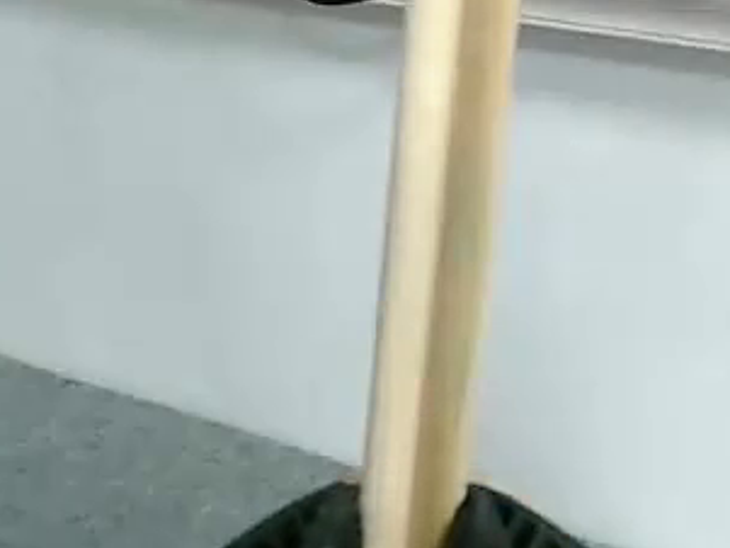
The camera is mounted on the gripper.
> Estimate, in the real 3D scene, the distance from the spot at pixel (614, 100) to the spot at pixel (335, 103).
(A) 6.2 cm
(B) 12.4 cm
(B)
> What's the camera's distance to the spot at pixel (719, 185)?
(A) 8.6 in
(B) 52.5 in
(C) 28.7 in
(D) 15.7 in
(D)
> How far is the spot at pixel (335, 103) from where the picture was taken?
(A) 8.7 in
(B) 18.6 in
(B)
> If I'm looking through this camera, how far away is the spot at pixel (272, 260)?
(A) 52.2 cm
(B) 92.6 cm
(A)
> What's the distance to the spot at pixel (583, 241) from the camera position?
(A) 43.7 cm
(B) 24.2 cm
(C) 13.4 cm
(A)
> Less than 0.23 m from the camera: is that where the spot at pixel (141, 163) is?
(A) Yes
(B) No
(B)
